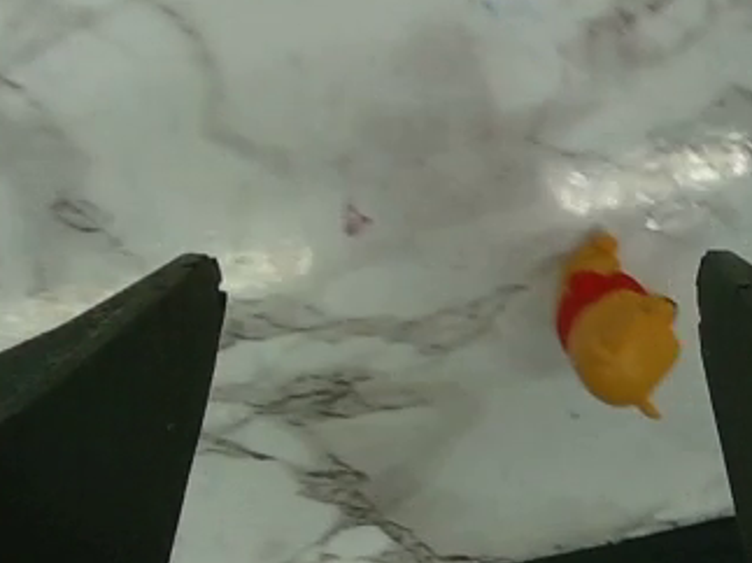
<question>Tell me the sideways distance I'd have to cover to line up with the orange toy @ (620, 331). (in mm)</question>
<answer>The left/right displacement of the orange toy @ (620, 331) relative to the tool tip is 35 millimeters to the right.</answer>
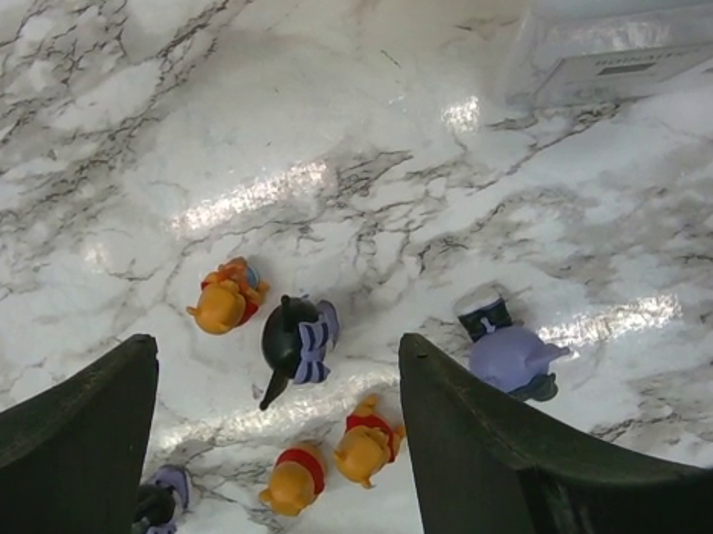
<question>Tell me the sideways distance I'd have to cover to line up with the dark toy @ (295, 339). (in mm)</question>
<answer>The left/right displacement of the dark toy @ (295, 339) relative to the tool tip is 4 millimeters to the right.</answer>
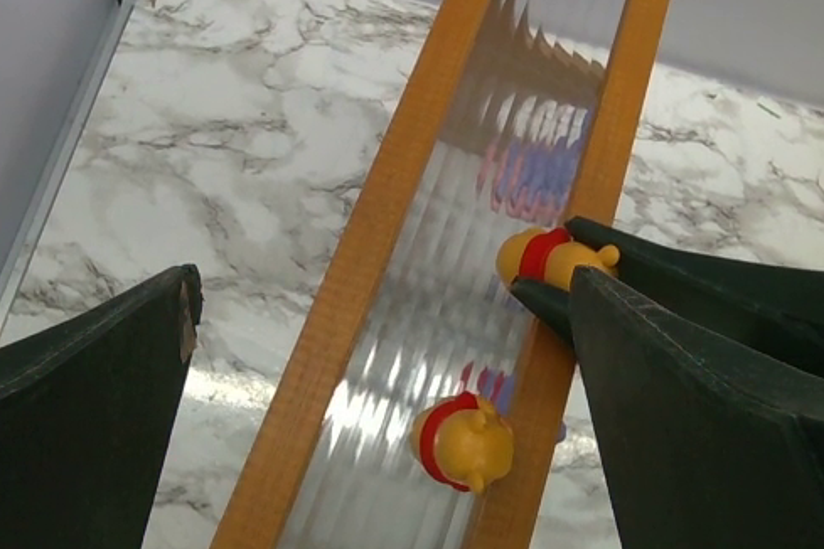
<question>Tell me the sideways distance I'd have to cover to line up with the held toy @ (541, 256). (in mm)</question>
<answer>The left/right displacement of the held toy @ (541, 256) relative to the tool tip is 54 millimeters to the right.</answer>
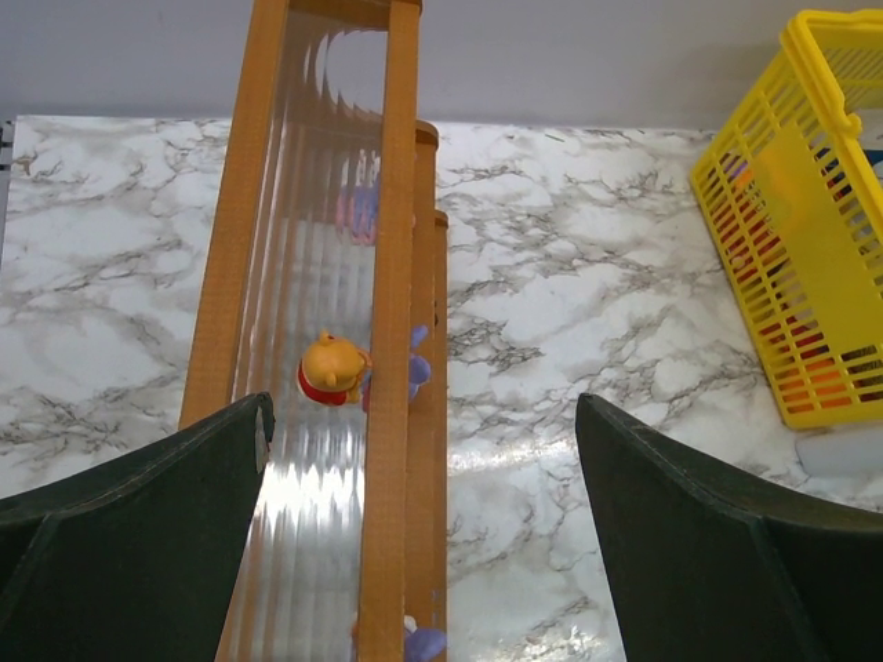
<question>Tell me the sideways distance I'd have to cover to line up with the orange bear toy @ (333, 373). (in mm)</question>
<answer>The left/right displacement of the orange bear toy @ (333, 373) relative to the tool tip is 40 millimeters to the left.</answer>
